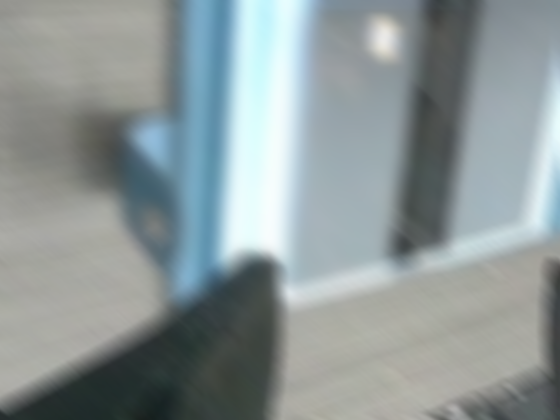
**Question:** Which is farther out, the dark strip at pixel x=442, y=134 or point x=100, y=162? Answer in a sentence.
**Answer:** Of the pair the dark strip at pixel x=442, y=134 and point x=100, y=162, the one farther out is the dark strip at pixel x=442, y=134.

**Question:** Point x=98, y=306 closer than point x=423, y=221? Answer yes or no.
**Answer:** Yes

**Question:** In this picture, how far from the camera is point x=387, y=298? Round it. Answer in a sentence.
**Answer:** In camera coordinates, point x=387, y=298 has a depth of 31cm.

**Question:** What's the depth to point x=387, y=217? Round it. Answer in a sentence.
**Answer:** In camera coordinates, point x=387, y=217 has a depth of 29cm.

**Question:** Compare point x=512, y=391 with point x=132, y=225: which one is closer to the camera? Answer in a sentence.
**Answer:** Looking at point x=512, y=391 and point x=132, y=225, what sits nearer the lens is point x=132, y=225.

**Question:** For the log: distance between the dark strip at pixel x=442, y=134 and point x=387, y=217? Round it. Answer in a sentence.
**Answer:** The actual distance between the dark strip at pixel x=442, y=134 and point x=387, y=217 is close to 3cm.

